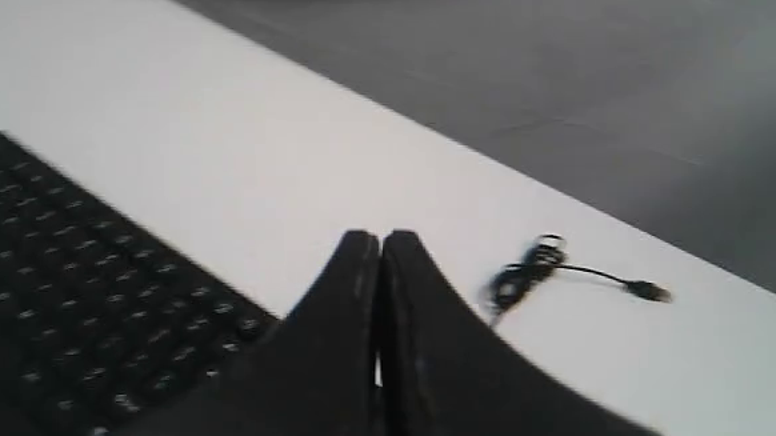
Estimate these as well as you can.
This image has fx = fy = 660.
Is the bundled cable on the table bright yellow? No, it's black.
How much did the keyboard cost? Can't tell from the photo.
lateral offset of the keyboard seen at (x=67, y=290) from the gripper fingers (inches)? left 6.7 inches
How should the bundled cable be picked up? Grip the coiled bundle gently, without tugging the plug.
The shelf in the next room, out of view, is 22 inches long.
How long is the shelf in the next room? The shelf is 22 inches long.
